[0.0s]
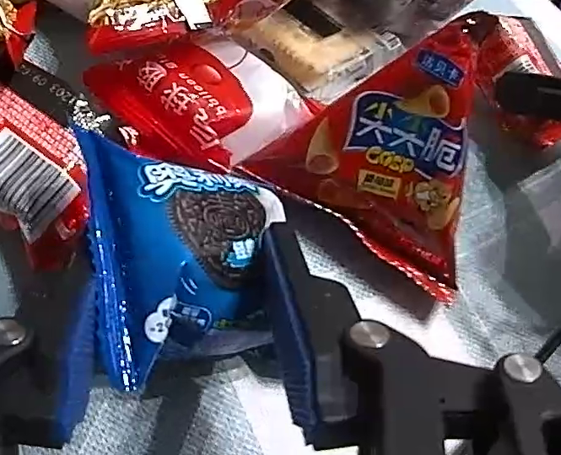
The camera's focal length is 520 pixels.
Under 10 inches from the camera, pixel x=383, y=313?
yep
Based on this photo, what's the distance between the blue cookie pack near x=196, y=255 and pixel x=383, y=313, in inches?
3.2
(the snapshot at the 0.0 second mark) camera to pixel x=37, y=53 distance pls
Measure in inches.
7.4
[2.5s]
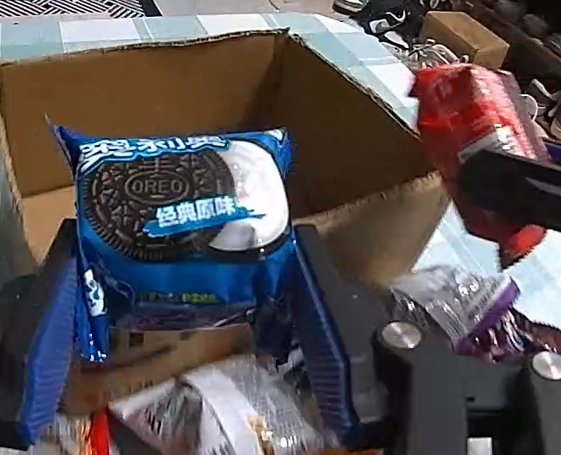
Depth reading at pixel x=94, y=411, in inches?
8.6
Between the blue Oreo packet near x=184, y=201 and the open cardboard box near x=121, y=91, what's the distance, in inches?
7.7
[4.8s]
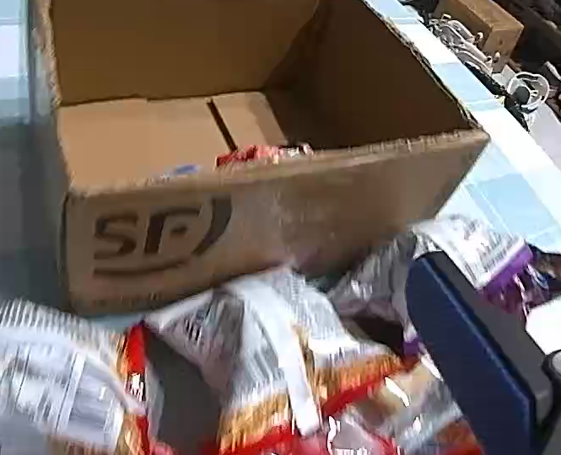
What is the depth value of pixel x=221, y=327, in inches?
8.1
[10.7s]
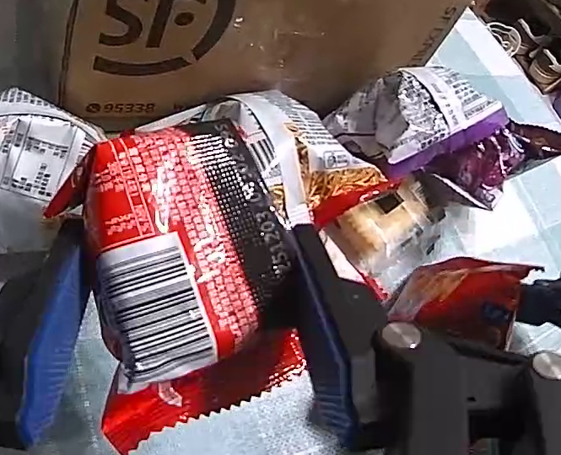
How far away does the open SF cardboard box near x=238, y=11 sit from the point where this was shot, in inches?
7.5
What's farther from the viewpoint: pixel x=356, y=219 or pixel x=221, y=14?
pixel x=356, y=219
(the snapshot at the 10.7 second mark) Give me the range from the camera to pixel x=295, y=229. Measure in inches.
4.8
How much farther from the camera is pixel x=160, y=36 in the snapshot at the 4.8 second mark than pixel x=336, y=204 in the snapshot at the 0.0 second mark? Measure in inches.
4.7
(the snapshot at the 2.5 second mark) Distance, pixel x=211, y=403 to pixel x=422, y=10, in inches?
66.2
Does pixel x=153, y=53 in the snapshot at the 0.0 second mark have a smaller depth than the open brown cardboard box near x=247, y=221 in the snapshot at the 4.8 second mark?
yep
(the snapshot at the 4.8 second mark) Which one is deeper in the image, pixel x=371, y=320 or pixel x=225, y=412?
pixel x=371, y=320
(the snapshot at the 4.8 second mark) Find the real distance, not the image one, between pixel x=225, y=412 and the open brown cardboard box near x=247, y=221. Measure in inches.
2.9
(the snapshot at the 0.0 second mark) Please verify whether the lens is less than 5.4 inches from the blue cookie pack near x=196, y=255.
yep
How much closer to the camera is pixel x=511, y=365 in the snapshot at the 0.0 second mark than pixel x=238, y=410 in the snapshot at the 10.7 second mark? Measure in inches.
4.5
